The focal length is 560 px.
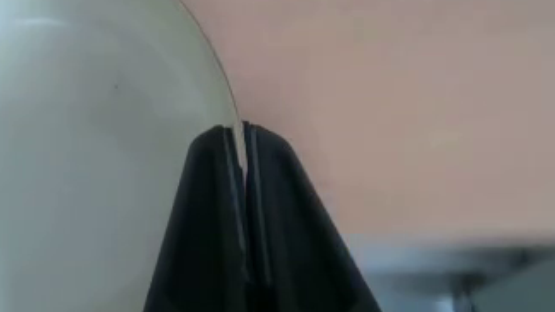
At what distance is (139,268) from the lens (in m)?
0.14

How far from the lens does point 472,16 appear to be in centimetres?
25.2

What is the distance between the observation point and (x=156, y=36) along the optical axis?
145mm

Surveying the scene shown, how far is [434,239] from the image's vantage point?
22.2cm

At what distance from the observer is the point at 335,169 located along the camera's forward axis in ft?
0.76

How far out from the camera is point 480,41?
247mm

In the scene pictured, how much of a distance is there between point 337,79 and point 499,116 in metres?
0.07

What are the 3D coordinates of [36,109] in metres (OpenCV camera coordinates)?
(-0.070, -0.013, 0.154)

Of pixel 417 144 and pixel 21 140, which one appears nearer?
pixel 21 140

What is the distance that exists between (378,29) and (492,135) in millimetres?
66

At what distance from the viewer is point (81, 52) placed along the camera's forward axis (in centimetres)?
15.2

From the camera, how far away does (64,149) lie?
0.15 meters

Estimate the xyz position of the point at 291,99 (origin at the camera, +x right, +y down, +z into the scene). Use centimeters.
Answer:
(0.5, -2.4, 24.6)

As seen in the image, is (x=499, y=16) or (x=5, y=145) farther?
(x=499, y=16)

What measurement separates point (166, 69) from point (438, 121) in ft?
0.42

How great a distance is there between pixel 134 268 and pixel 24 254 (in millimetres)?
33

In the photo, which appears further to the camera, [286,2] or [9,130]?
[286,2]

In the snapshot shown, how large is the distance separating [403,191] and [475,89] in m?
0.05

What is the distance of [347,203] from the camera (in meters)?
0.23

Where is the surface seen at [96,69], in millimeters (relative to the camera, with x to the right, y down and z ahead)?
(-51, -24, 152)

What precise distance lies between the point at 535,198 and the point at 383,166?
0.06 m
